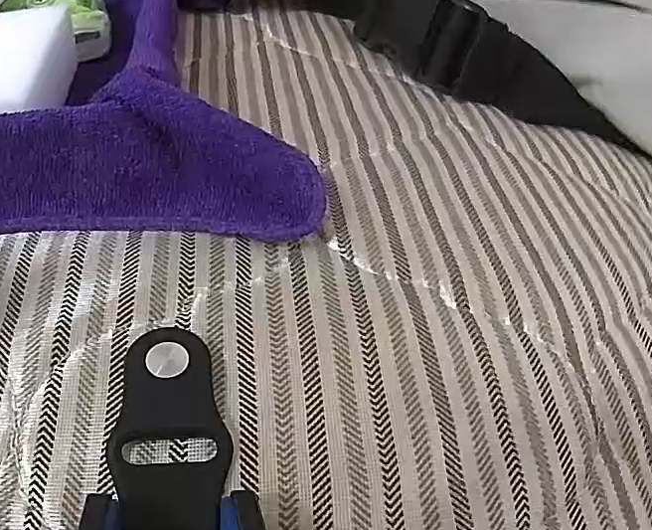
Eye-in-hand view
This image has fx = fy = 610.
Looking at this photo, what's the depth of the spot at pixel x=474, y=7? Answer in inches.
Roughly 9.9 in.
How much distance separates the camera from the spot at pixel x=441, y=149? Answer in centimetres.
Looks like 23.6 cm.
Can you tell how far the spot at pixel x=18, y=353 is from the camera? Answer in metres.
Roughly 0.140 m.
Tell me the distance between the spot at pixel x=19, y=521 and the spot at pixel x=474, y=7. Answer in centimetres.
~25.9 cm
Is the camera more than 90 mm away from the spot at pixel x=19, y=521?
yes
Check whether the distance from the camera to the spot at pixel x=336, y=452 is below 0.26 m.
yes
